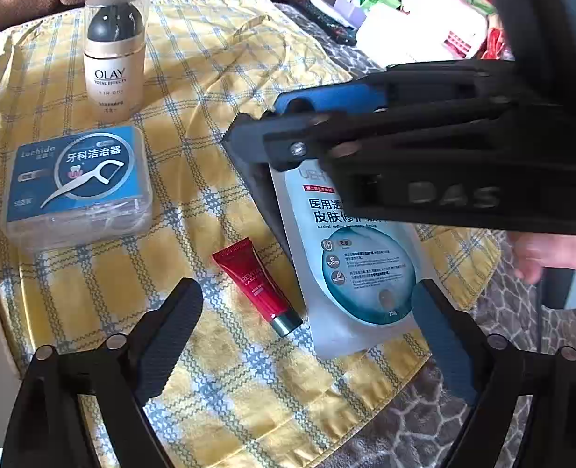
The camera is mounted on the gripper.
[request] The spot at pixel <105, 322>: less than 20 cm from camera?
[reply] yes
[request] Of the two, the spot at pixel <350, 415> and the spot at pixel <332, 18>, which one is farther back?
[reply] spot at pixel <332, 18>
[request] Measured from the camera, is the spot at pixel <324, 97> farther than the spot at pixel <244, 10>?
[reply] no
